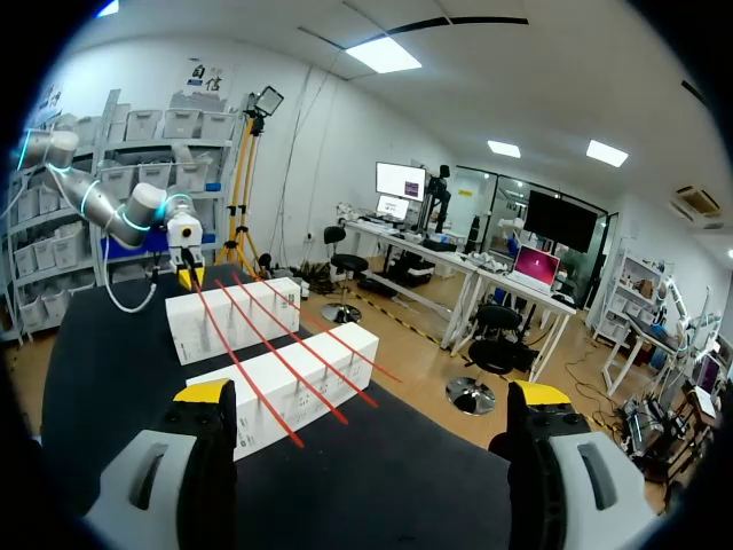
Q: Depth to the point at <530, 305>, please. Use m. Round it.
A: about 3.00 meters
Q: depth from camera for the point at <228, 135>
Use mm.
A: about 1422 millimeters
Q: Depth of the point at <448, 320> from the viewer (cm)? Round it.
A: about 244 centimeters
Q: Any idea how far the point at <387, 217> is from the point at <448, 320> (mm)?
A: about 1264 millimeters
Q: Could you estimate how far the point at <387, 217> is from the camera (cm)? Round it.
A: about 249 centimeters
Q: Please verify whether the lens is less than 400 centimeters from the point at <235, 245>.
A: yep
